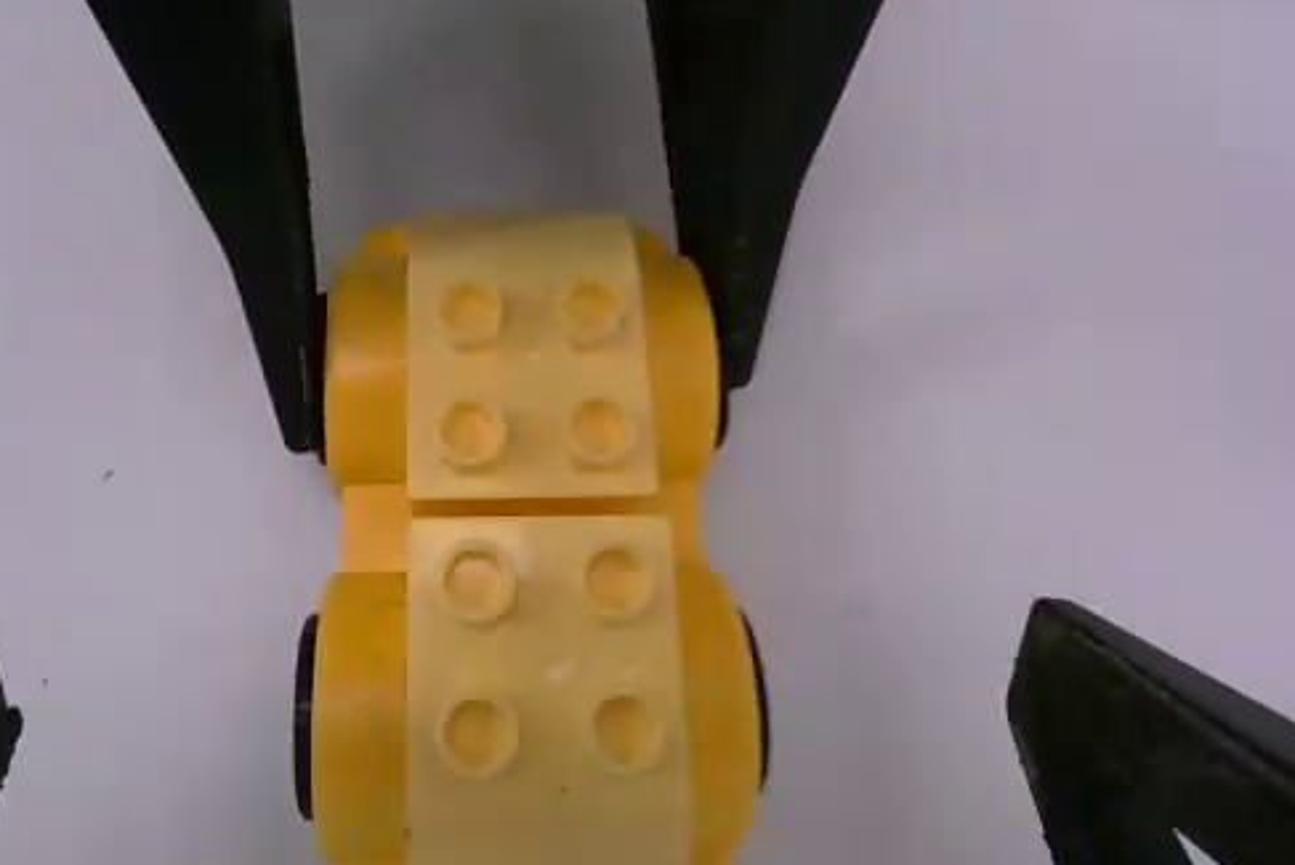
Input: Let's figure out how wide the pale yellow studded block at (530, 381) is. (Unit: cm)
Output: 3.1
Input: Give me the range from the camera to the pale yellow studded block at (530, 381). (Unit: cm)
Output: 13.4
